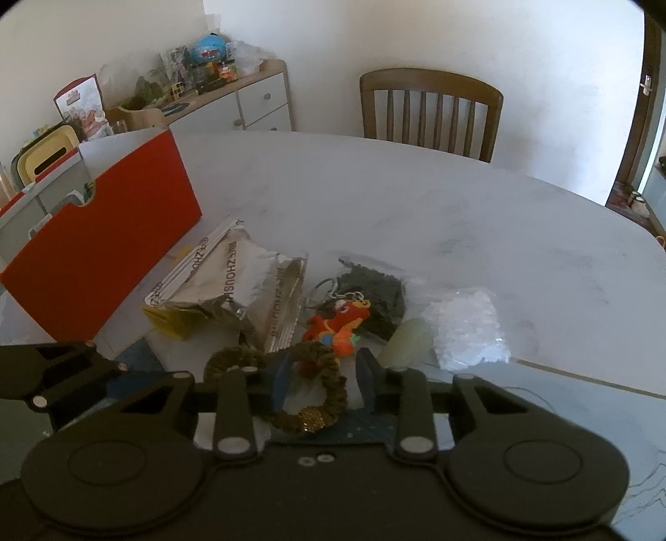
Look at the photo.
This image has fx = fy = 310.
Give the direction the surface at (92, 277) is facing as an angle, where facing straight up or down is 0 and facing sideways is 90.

90°.

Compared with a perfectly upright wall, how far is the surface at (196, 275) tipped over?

80°.

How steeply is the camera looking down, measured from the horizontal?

46°.

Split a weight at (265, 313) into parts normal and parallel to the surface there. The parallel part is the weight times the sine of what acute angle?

54°.

